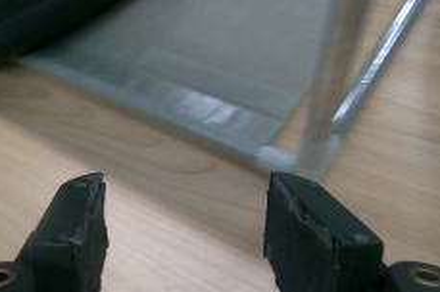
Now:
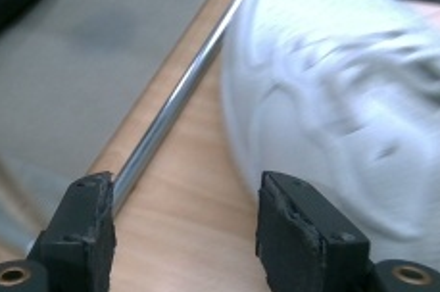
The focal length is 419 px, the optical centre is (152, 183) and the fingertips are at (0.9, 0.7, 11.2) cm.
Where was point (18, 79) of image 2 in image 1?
[211, 2]
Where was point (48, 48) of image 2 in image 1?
out of view
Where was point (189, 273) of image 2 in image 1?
out of view
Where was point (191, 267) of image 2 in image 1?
out of view
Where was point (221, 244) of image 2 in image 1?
out of view
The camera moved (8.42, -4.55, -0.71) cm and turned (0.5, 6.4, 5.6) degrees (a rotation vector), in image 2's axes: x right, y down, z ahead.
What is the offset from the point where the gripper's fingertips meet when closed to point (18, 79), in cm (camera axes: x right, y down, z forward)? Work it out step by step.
Same point in image 1: (211, 2)
Lens distortion: small
With the camera's turn undone = (211, 2) rotated by (-0.5, -6.4, -5.6) degrees = (146, 5)
Shift in x = 146 - 18 = 128 px
Pixels from centre = 146 - 152 = -6 px
Depth = (focal length * move right - pixels from centre * move ahead) / shift = (419 * 8.42 - (-6) * (-0.71)) / 128 = (3527.98 - 4.26) / 128 = 3523.72 / 128 = 27.5 cm
Right of the camera = (x - centre x) * depth / focal length = (18 - 152) * 27.5 / 419 = -8.8 cm
Down from the camera = (y - centre y) * depth / focal length = (79 - 183) * 27.5 / 419 = -6.8 cm
Offset = (right, down, depth) - fingertips = (-8.8, -6.8, 27.5) - (0.9, 0.7, 11.2) = (-9.7, -7.5, 16.3) cm
Between the fingers? no
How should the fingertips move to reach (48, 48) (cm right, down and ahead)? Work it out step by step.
Same point in image 1: out of view, so can't triangulate
Depth by eye ~ 28.6 cm
Right of the camera = (x - centre x) * depth / focal length = (48 - 152) * 28.6 / 419 = -7.1 cm
Down from the camera = (y - centre y) * depth / focal length = (48 - 183) * 28.6 / 419 = -9.2 cm
Offset = (right, down, depth) - fingertips = (-7.1, -9.2, 28.6) - (0.9, 0.7, 11.2) = (-8.0, -9.9, 17.4) cm
Between the fingers? no
